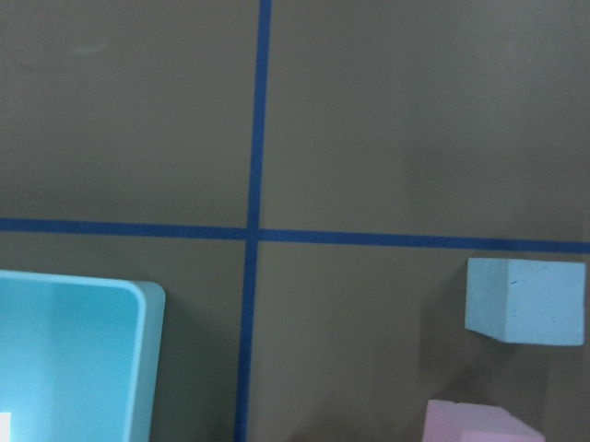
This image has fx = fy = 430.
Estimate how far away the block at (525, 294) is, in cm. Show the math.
True size ≈ 5.9 cm
Opposite edges: (523, 342), (528, 259)
Size in pixels = √((528 - 523)² + (342 - 259)²) = 83 px
Depth = focal length × true size / size in pixels = 430 × 5.9 / 83 = 30.6 cm
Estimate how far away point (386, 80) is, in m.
0.37
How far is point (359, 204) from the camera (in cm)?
35.9
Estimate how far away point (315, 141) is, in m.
0.36
